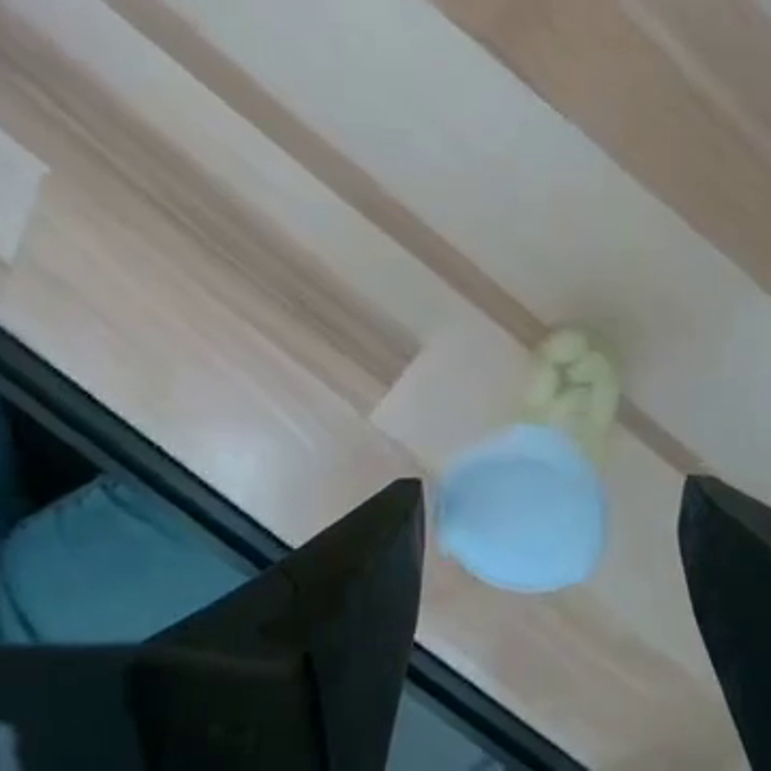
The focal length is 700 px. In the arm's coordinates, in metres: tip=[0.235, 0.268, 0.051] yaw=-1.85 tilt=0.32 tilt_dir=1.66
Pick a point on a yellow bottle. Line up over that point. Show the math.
Yellow bottle: at (525, 508)
Where the gripper would land: (559, 508)
Offset right in the image ≈ -0.005 m
Offset up in the image ≈ 0.001 m
Image right, in the arm's axes = (cos(yaw), sin(yaw)) = (cos(-1.85), sin(-1.85)) = (-0.276, -0.961)
Image up, in the arm's axes = (-sin(yaw), cos(yaw)) = (0.961, -0.276)
Move = offset right * image right + offset up * image up = -0.005 * (-0.276, -0.961) + 0.001 * (0.961, -0.276) = (0.002, 0.005) m
Target = tip + move = (0.235, 0.268) + (0.002, 0.005) = (0.237, 0.273) m
Distance to move = sqrt(0.002^2 + 0.005^2) = 0.005 m
Already lined up (within 0.02 m)? 0.005 < 0.02, so yes
